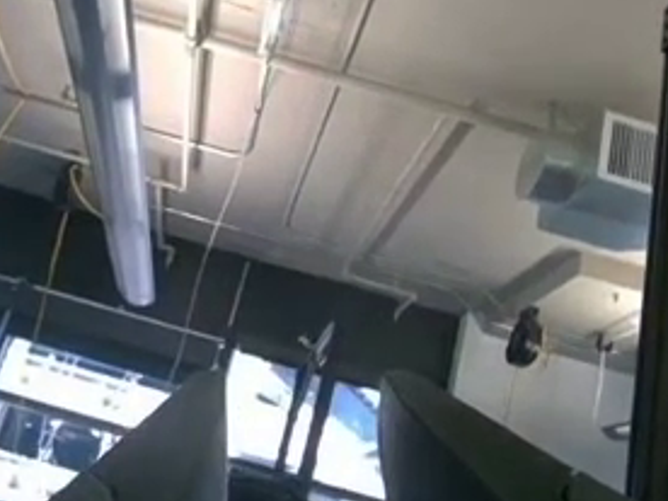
what depth is pixel (95,390) at
3.73 m.

what depth is pixel (606,209) at
2.92 m.

what depth is pixel (342,303) at
4.15 m.

what depth is pixel (487,378) at
4.12 m.

what depth is pixel (463,221) at
3.48 m.

what depth is pixel (342,393) at
3.99 m.

Under 1.6 m from the camera, pixel (308,56)? (yes/no)
No.

How far from pixel (463,221) is pixel (606,209)?
0.69 m.

